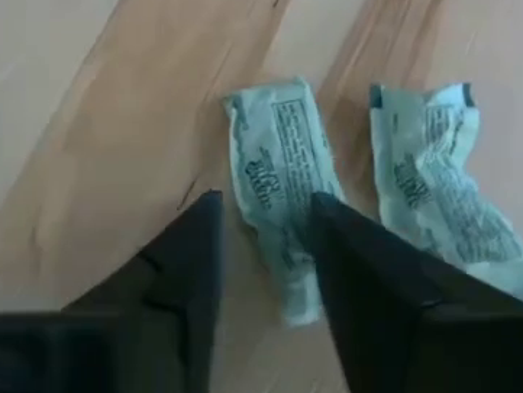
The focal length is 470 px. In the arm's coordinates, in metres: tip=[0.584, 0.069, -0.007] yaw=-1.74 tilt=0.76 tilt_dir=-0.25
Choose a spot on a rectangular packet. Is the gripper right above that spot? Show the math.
Rectangular packet: pixel (278, 147)
Going straight down, the gripper lands at: (276, 219)
Offset right in the picture: about -0.001 m
Offset up in the picture: about 0.012 m
Picture right, in the arm's axes = (cos(yaw), sin(yaw)) = (cos(-1.74), sin(-1.74)) = (-0.168, -0.986)
Picture up, in the arm's axes = (-sin(yaw), cos(yaw)) = (0.986, -0.168)
Move = offset right * picture right + offset up * picture up = -0.001 * (-0.168, -0.986) + 0.012 * (0.986, -0.168) = (0.012, -0.001) m
New position = tip + move = (0.584, 0.069) + (0.012, -0.001) = (0.596, 0.068) m
Length of the move = sqrt(0.012^2 + (-0.001)^2) = 0.012 m
Lined up (within 0.02 m)? 0.012 < 0.02, so yes
